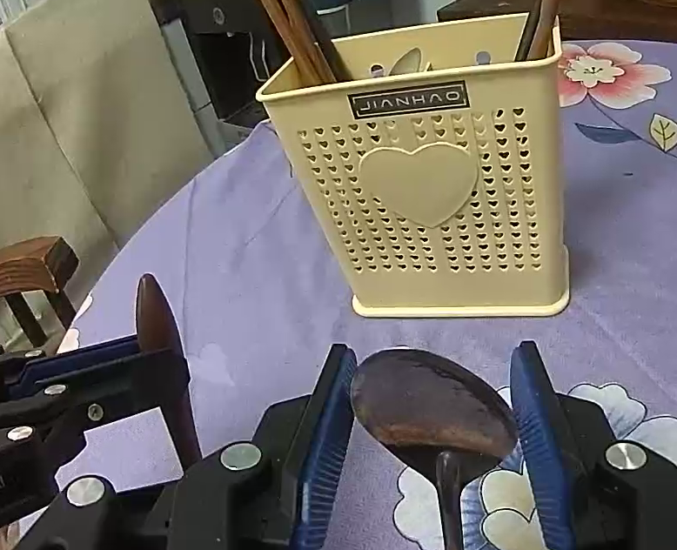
what is distance of point (x=149, y=15) to the camera
0.954 metres.
what is distance of point (x=435, y=57) to the camera
0.265 metres.
what is distance of point (x=94, y=528) to the camera
0.068 metres.
what is distance of point (x=59, y=117) to the camera
0.907 metres.
what is distance of point (x=422, y=92) to the camera
0.214 metres.
what is distance of point (x=411, y=12) to the camera
0.929 metres.
Point (x=94, y=528) is how far from point (x=422, y=92)?
0.199 metres.
